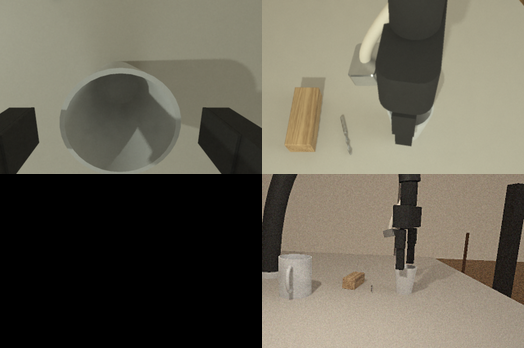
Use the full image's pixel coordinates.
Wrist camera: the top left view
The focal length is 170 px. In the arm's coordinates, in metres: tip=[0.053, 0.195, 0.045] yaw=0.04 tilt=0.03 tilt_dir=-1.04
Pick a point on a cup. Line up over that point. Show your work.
Cup: at (120, 120)
Where the gripper would land: (116, 83)
Offset right in the image ≈ 0.003 m
Offset up in the image ≈ -0.027 m
Image right, in the arm's axes = (cos(yaw), sin(yaw)) = (cos(0.04), sin(0.04)) = (0.999, 0.040)
Image up, in the arm's axes = (-sin(yaw), cos(yaw)) = (-0.040, 0.999)
Move = offset right × image right + offset up × image up = 0.003 × (0.999, 0.040) + (-0.027) × (-0.040, 0.999) = (0.004, -0.027) m
Target = tip + move = (0.053, 0.195) + (0.004, -0.027) = (0.057, 0.168) m
Distance to move = √(0.004² + (-0.027)²) = 0.027 m
Already lined up (within 0.02 m)? 0.027 ≥ 0.02, so no
